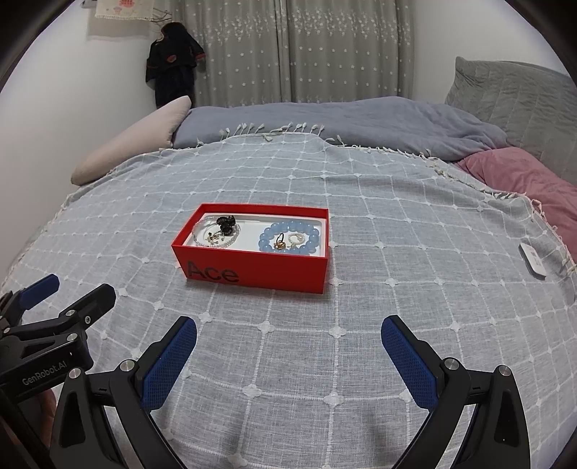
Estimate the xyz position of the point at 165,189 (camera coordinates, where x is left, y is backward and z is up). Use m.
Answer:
(0.307, -0.474, 0.161)

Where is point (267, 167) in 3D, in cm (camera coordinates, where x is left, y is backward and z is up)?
(5.4, -52.1, 21.4)

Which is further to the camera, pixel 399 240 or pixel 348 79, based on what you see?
pixel 348 79

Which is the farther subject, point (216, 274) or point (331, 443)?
point (216, 274)

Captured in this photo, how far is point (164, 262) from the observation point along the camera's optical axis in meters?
0.29

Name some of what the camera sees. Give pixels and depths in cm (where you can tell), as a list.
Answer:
- beige pillow [133, 144]: 66.6 cm
- blue bead bracelet [290, 238]

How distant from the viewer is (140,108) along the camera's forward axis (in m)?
1.41

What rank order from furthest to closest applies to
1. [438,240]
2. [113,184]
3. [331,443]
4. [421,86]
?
[421,86]
[113,184]
[438,240]
[331,443]

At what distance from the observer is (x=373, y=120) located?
32.68 inches

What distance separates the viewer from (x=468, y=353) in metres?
0.17

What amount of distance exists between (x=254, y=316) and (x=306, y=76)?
226.9cm

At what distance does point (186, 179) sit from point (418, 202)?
1.798ft

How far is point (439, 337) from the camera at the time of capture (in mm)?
190

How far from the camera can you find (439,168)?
1.795ft

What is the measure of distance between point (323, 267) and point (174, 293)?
0.19 meters

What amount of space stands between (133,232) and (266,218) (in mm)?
280

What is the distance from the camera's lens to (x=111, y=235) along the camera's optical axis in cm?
35.4

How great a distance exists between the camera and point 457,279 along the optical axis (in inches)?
9.67
